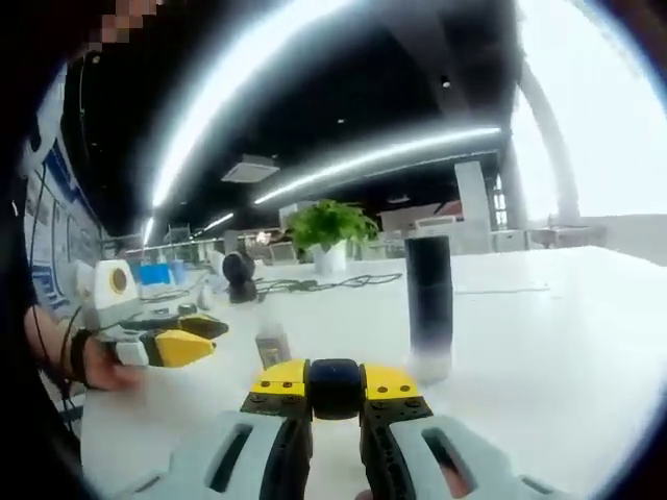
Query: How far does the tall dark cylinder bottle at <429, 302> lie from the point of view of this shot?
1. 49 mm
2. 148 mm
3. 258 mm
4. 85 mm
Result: 2
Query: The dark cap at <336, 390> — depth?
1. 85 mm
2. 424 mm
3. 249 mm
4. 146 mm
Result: 1
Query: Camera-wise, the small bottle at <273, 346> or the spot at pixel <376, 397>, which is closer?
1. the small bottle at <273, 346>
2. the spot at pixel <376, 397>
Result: 2
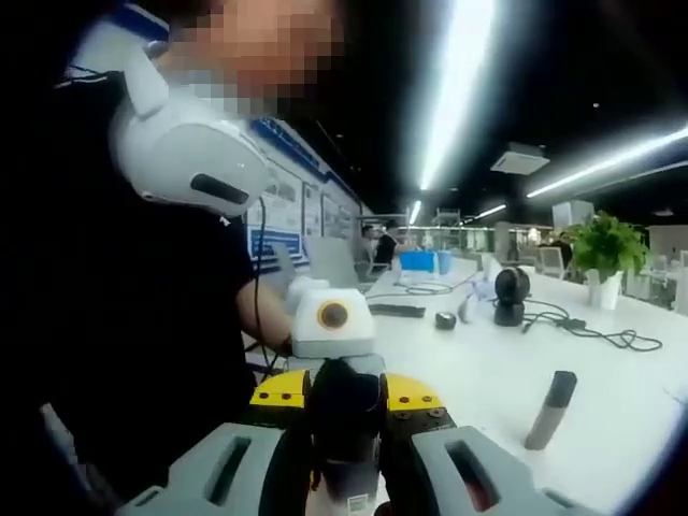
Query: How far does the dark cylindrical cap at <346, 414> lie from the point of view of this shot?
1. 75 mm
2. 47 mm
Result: 1
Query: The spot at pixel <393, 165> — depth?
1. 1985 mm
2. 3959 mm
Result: 2
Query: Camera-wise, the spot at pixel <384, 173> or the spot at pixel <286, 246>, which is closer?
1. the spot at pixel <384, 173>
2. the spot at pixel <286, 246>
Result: 2
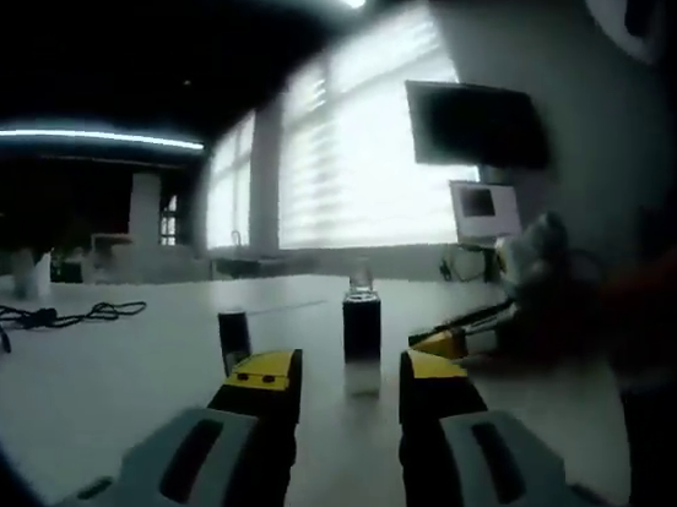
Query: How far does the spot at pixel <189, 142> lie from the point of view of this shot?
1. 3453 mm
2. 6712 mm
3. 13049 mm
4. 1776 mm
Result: 1
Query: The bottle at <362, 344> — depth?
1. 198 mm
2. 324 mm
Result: 1
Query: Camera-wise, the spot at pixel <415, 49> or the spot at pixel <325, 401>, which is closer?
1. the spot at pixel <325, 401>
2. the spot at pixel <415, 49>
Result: 1
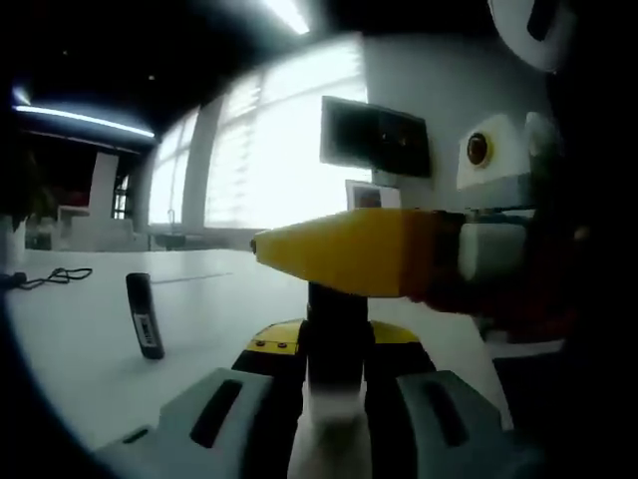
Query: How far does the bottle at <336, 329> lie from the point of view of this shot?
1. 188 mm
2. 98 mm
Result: 2
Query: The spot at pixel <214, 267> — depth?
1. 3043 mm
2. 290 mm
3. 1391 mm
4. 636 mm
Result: 4
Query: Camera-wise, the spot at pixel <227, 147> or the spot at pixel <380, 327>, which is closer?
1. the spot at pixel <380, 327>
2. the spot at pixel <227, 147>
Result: 1
